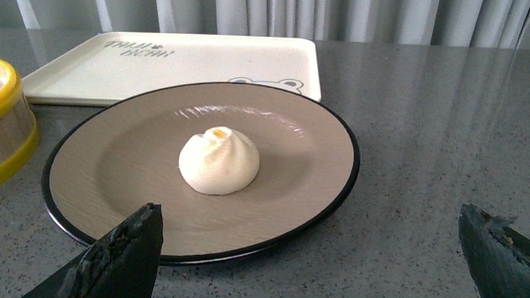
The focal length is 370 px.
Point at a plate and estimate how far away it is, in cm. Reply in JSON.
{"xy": [118, 183], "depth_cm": 26.9}
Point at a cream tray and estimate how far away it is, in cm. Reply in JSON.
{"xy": [208, 60], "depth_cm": 57.4}
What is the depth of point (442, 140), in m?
0.383
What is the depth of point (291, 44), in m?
0.623
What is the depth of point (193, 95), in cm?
35.7
